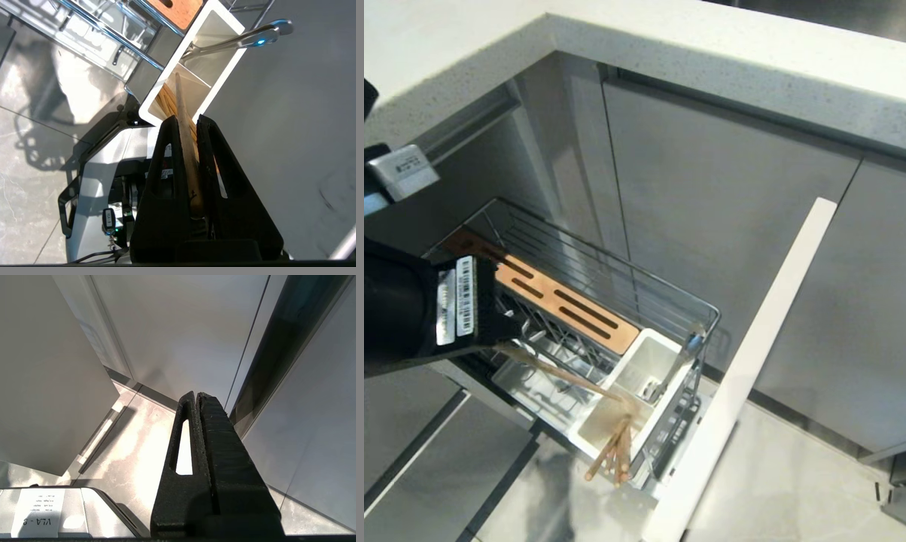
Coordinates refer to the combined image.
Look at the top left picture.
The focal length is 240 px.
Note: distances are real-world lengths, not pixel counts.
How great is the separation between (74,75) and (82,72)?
0.097 ft

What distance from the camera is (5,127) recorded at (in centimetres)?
77.8

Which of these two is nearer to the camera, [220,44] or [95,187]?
[220,44]

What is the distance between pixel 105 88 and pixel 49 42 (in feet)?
0.73

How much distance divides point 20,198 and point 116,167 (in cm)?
49.6

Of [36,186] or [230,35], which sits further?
[36,186]

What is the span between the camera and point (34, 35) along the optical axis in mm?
699

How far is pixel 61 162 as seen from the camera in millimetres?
891

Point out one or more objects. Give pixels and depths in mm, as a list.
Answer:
- white caddy (224, 22): 290 mm

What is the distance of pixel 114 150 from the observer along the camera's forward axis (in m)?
0.67

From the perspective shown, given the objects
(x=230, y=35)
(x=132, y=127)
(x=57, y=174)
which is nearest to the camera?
(x=230, y=35)

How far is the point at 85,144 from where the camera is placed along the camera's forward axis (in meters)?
0.90

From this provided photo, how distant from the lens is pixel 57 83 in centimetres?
78.5

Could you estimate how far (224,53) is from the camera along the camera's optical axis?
1.087 feet

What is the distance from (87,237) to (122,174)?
234 millimetres

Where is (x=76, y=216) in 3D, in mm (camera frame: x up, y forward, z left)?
(-251, 709, 308)

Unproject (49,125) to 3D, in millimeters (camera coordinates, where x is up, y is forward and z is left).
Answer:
(29, 828, 452)

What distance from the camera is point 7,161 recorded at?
0.82 meters
